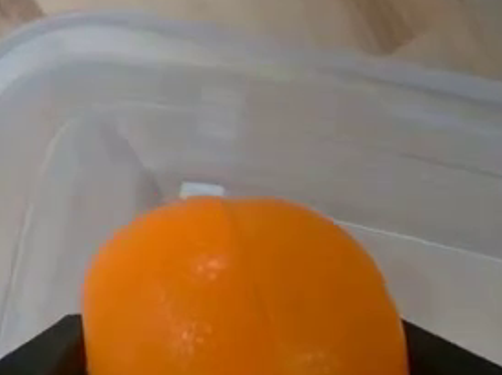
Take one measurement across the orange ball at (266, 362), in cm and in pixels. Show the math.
Real size: about 4.6 cm
Edges: (88, 362), (405, 362)
Size in the image = 405 - 88 = 317 px
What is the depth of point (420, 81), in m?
0.16
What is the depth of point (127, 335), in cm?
8.1
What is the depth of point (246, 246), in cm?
8.4
